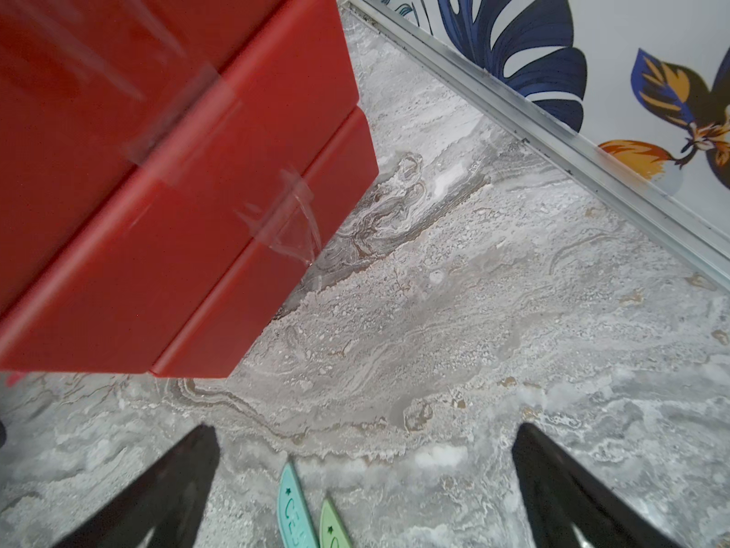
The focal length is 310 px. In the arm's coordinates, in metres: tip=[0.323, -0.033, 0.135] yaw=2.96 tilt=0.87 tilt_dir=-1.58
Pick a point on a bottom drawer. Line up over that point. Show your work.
Bottom drawer: at (208, 347)
Going straight down, the gripper lands at: (405, 422)
Gap right in the picture ≈ -0.123 m
Gap up in the picture ≈ 0.042 m
Picture right, in the arm's axes = (cos(yaw), sin(yaw)) = (cos(2.96), sin(2.96)) = (-0.984, 0.181)
Picture up, in the arm's axes = (-sin(yaw), cos(yaw)) = (-0.181, -0.984)
Move = gap right × picture right + gap up × picture up = -0.123 × (-0.984, 0.181) + 0.042 × (-0.181, -0.984) = (0.113, -0.064) m
Goal = tip + move = (0.323, -0.033) + (0.113, -0.064) = (0.436, -0.097) m
Length of the move = √(0.113² + (-0.064)²) = 0.130 m
Lined up to begin with (within 0.02 m)? 0.130 ≥ 0.02, so no
